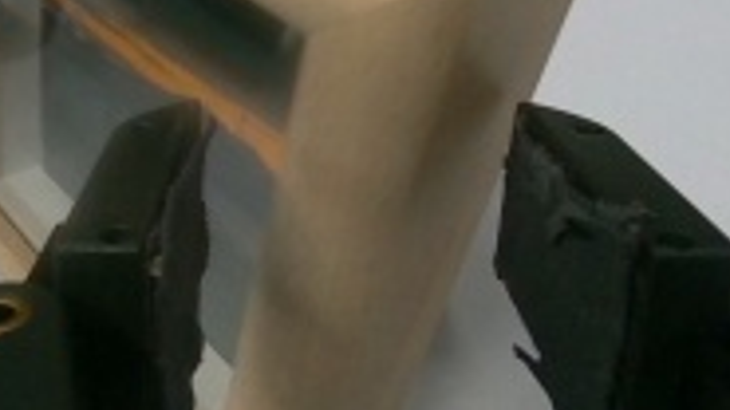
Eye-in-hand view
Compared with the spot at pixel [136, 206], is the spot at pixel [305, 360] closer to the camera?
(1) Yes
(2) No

(2)

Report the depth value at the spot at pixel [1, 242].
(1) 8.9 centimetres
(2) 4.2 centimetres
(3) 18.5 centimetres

(3)

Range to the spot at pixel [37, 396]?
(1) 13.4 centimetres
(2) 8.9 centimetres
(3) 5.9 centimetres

(3)

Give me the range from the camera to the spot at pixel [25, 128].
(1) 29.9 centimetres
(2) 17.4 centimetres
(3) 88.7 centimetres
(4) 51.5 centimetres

(2)

